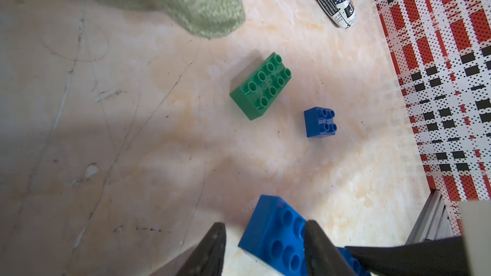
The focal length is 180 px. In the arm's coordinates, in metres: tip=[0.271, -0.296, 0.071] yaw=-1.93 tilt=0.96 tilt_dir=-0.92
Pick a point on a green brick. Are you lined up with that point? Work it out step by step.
Green brick: pixel (261, 85)
Where the gripper would land if lowered straight down: (257, 228)
Gap right in the image ≈ 0.028 m
Gap up in the image ≈ 0.105 m
Image right, in the arm's axes = (cos(yaw), sin(yaw)) = (cos(-1.93), sin(-1.93)) = (-0.352, -0.936)
Image up, in the arm's axes = (-sin(yaw), cos(yaw)) = (0.936, -0.352)
Move = gap right · image right + gap up · image up = 0.028 · (-0.352, -0.936) + 0.105 · (0.936, -0.352) = (0.088, -0.063) m
Target = tip + move = (0.271, -0.296) + (0.088, -0.063) = (0.359, -0.359) m
Length of the move = √(0.088² + (-0.063)²) = 0.108 m
Lined up (within 0.02 m)? 0.108 ≥ 0.02, so no
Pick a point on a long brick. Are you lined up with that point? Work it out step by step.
Long brick: pixel (277, 237)
Where the gripper would land if lowered straight down: (257, 228)
Gap right in the image ≈ 0.012 m
Gap up in the image ≈ -0.004 m
Image right, in the arm's axes = (cos(yaw), sin(yaw)) = (cos(-1.93), sin(-1.93)) = (-0.352, -0.936)
Image up, in the arm's axes = (-sin(yaw), cos(yaw)) = (0.936, -0.352)
Move = gap right · image right + gap up · image up = 0.012 · (-0.352, -0.936) + (-0.004) · (0.936, -0.352) = (-0.008, -0.010) m
Target = tip + move = (0.271, -0.296) + (-0.008, -0.010) = (0.263, -0.306) m
Length of the move = √((-0.008)² + (-0.010)²) = 0.013 m
Lined up (within 0.02 m)? 0.013 < 0.02, so yes
